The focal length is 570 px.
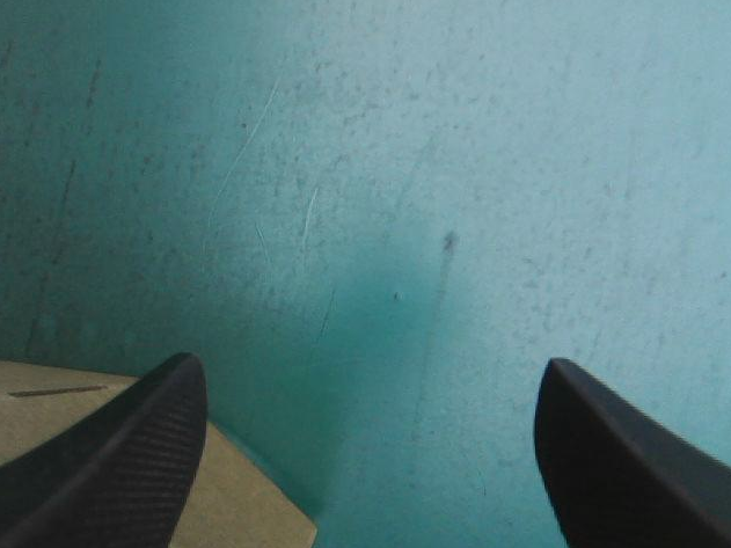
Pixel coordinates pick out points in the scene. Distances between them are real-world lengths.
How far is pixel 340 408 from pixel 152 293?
0.363 ft

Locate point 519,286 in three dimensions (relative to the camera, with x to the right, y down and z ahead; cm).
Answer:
(7.6, 0.6, 28.5)

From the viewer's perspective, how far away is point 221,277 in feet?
0.949

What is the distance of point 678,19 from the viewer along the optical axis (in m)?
0.284

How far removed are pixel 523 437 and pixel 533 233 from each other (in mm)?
100

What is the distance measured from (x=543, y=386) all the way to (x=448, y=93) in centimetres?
20.2

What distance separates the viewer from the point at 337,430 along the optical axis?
0.289 m

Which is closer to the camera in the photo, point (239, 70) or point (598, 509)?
point (598, 509)

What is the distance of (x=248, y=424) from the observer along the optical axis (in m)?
0.290

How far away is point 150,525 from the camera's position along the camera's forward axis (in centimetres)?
9.8

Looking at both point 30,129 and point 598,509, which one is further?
point 30,129

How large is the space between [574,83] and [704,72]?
0.214ft

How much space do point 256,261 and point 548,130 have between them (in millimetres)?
161

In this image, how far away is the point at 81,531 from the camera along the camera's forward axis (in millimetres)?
75

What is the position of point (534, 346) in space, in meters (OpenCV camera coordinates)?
(0.083, 0.036, 0.285)

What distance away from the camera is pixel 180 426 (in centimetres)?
10.8

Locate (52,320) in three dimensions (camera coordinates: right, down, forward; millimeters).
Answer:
(-157, 23, 292)

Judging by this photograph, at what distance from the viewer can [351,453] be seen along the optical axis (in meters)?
0.289

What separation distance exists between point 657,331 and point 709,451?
63 mm

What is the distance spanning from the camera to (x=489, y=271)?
0.936ft
